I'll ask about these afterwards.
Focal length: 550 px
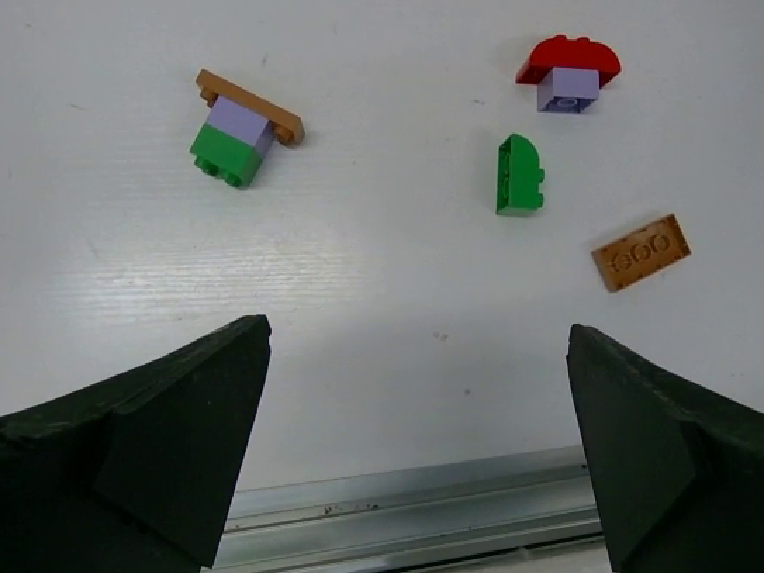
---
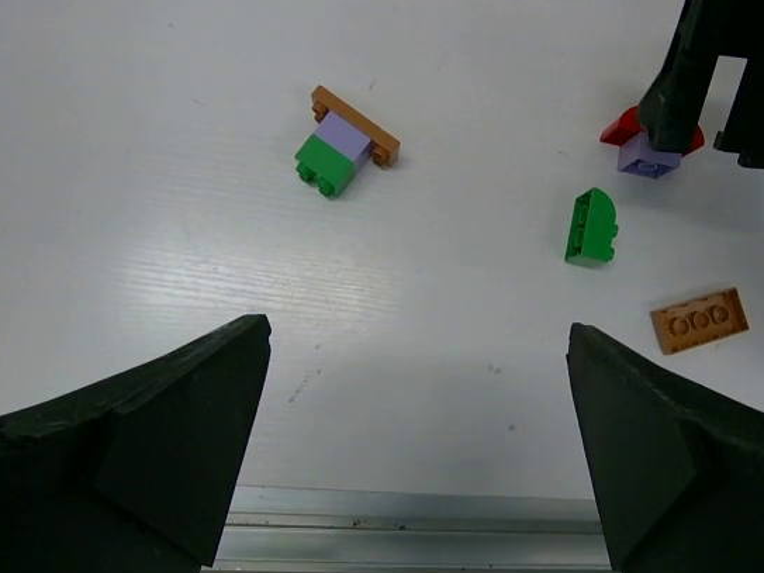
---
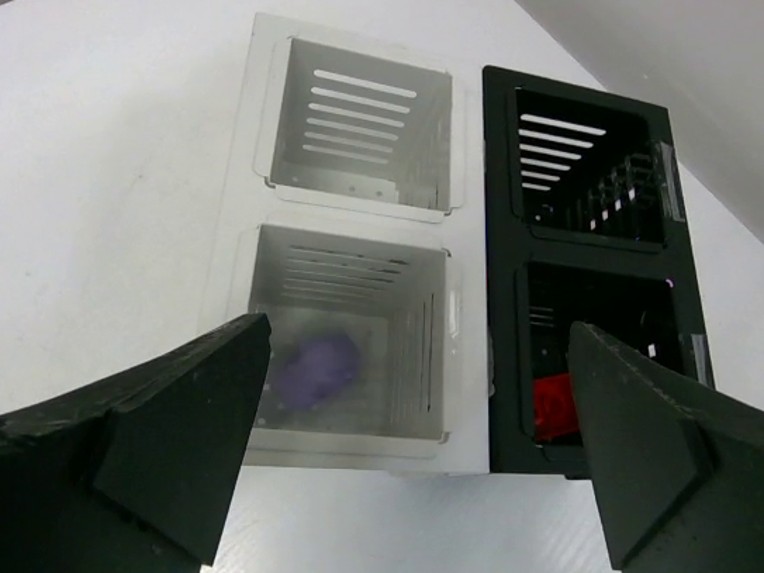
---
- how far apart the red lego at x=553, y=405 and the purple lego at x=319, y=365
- ~5.1 inches
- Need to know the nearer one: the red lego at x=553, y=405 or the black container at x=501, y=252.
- The black container is closer.
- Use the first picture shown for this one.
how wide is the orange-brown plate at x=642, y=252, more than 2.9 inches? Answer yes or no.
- no
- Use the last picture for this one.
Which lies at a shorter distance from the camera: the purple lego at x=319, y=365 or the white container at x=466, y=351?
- It's the white container.
